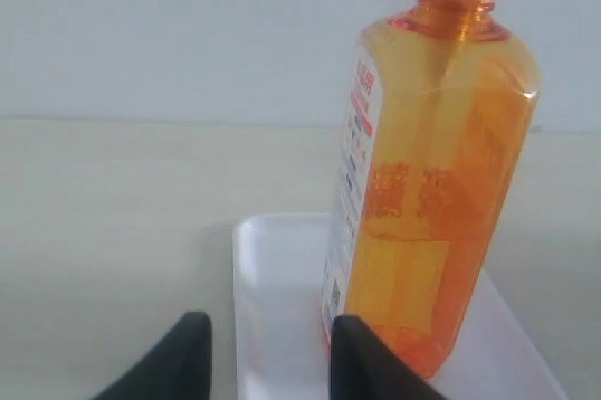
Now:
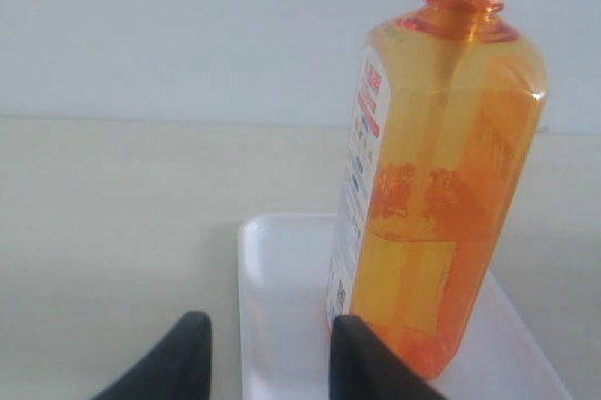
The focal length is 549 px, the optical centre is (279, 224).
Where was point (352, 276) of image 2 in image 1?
[346, 276]
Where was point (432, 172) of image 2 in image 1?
[426, 172]
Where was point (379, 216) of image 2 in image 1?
[372, 215]
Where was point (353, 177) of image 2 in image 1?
[347, 176]
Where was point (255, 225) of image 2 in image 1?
[249, 225]
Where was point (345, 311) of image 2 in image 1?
[340, 310]
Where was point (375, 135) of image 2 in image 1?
[368, 135]
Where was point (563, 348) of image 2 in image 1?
[557, 346]
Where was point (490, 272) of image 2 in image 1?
[485, 270]
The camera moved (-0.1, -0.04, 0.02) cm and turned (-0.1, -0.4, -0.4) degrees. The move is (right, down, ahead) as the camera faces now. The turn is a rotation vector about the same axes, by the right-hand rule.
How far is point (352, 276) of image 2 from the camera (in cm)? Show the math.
In image 1: (346, 276)
Lens distortion: small
With the camera's turn undone = (346, 276) rotated by (0.1, 0.4, 0.4) degrees = (350, 276)
Parallax in x = 350 - 352 = -2 px, too small to triangulate
Estimated depth ≈ 30.8 cm
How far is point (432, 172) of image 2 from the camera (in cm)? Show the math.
In image 1: (426, 172)
Lens distortion: small
With the camera's turn undone = (426, 172) rotated by (0.1, 0.4, 0.4) degrees = (431, 172)
Parallax in x = 431 - 432 = -1 px, too small to triangulate
Estimated depth ≈ 26.8 cm
